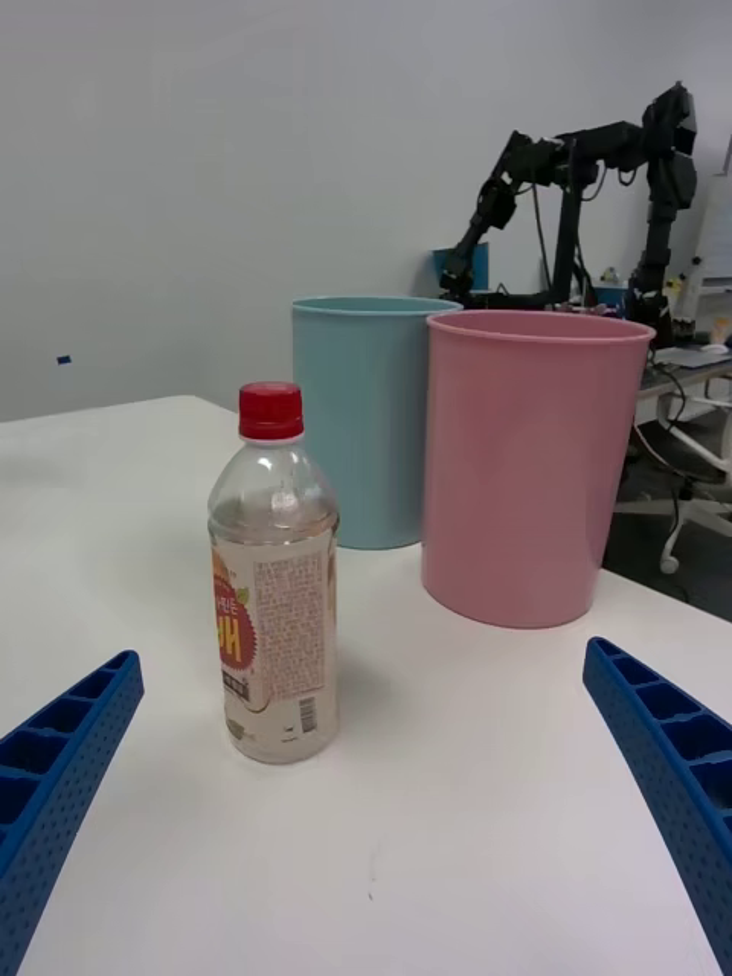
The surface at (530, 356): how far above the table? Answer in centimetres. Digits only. 20.9
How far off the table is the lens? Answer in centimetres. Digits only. 27.2
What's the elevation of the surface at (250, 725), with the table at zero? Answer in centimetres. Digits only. 2.7
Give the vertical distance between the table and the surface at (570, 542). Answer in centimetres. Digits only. 7.6
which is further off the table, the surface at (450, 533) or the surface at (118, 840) surface at (450, 533)
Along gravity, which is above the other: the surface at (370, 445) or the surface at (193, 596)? surface at (370, 445)
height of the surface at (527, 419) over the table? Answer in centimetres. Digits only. 16.8
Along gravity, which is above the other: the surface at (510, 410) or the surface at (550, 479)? surface at (510, 410)
